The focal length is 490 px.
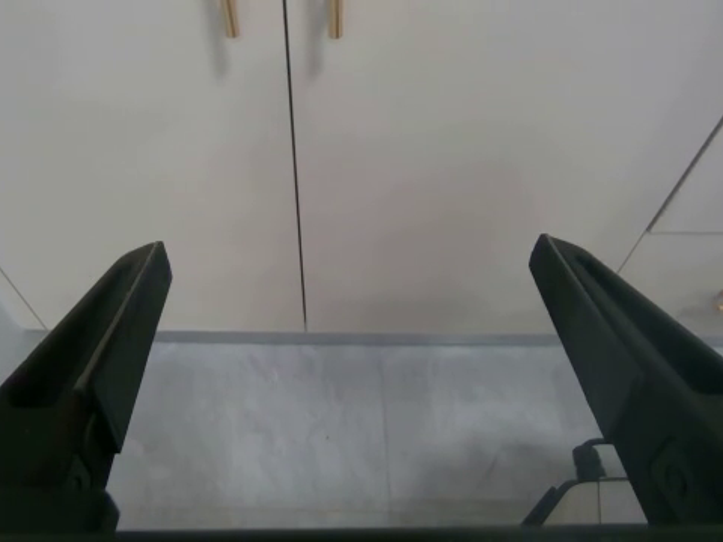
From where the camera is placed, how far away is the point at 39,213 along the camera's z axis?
53.1 centimetres

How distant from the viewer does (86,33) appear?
1.261 feet

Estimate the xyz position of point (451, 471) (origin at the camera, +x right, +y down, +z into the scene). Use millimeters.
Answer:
(129, 292, 727)

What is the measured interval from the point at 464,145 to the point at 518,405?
479 mm

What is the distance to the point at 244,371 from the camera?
2.587 ft

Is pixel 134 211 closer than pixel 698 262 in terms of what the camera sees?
Yes

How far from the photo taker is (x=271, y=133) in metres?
0.459

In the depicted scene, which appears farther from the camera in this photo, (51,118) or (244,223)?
(244,223)

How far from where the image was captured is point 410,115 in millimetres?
455

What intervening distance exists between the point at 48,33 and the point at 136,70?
7.3 centimetres

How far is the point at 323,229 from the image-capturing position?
0.556 m

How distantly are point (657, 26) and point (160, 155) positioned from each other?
1.459 ft

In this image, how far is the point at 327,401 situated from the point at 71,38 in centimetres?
58.3

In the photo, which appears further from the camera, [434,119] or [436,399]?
[436,399]

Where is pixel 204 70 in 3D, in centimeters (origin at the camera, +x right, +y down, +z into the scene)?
(-13.5, -17.2, 41.2)

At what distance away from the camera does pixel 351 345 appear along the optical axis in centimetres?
83.6

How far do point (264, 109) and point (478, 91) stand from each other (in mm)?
189

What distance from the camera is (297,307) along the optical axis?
26.09 inches

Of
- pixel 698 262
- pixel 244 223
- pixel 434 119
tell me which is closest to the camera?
pixel 434 119

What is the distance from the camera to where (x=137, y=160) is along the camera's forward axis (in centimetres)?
47.9

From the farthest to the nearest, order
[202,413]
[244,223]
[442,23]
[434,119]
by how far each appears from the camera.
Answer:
[202,413] → [244,223] → [434,119] → [442,23]

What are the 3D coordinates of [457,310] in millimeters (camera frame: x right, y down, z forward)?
(129, 54, 689)

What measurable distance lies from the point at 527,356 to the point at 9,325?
0.812 metres
